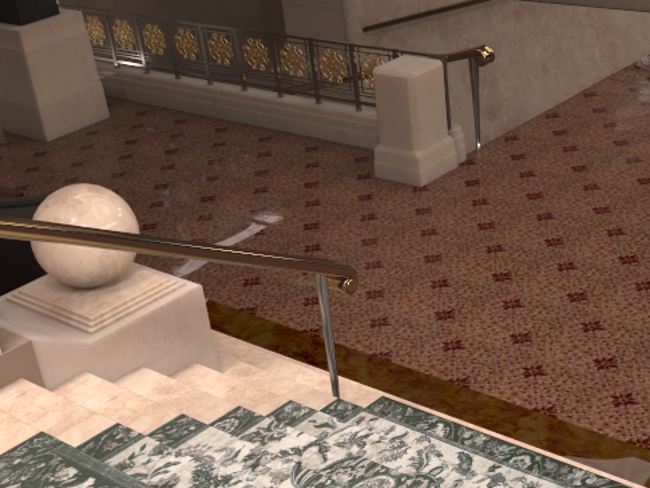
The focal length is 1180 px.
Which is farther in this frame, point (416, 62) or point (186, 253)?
point (416, 62)

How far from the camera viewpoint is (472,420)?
5.80 meters

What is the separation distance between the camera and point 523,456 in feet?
17.1

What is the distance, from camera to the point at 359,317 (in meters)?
6.96

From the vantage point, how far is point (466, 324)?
672 cm

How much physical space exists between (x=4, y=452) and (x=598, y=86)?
7.28 metres

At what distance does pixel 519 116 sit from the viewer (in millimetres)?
13770

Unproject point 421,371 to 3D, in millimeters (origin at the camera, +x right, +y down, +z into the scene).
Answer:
(522, 682, 6305)

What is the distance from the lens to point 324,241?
8023 millimetres

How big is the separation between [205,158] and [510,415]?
15.4 ft

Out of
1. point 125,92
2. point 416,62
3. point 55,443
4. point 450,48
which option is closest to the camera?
point 55,443

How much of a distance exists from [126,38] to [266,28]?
42.6 feet

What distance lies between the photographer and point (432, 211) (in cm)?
825

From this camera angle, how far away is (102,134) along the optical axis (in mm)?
10720

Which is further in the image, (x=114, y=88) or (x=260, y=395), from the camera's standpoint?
(x=114, y=88)

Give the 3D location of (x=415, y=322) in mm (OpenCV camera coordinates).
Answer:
(522, 456, 6813)

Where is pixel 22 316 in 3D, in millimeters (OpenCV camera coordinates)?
(-1422, 344, 5601)

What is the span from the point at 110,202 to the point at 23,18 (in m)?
5.47

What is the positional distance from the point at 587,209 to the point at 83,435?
14.7ft

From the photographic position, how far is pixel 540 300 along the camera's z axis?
687 centimetres

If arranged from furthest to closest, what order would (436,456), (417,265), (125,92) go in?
(125,92), (417,265), (436,456)

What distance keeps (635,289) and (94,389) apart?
10.9ft
